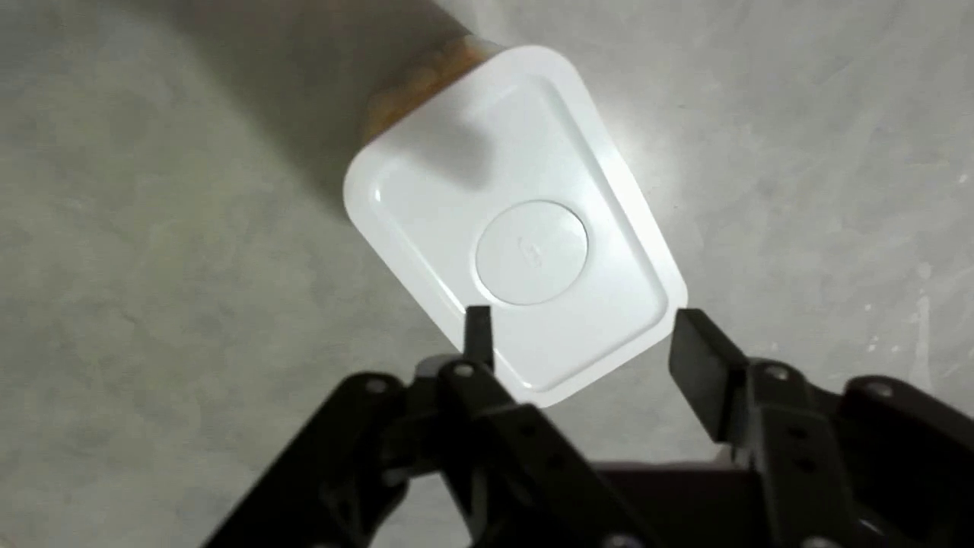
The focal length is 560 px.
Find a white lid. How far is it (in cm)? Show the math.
Location: (533, 251)
Edge pixels: (421, 304), (625, 165)
Size in the image = √((625 - 421)² + (304 - 165)²) = 247 px
Real size ≈ 10.6 cm
Depth = focal length · real size / size in the image = 560 · 10.6 / 247 = 24.0 cm
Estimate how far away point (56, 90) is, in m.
0.33
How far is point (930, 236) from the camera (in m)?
0.50
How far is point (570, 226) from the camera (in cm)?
24.3
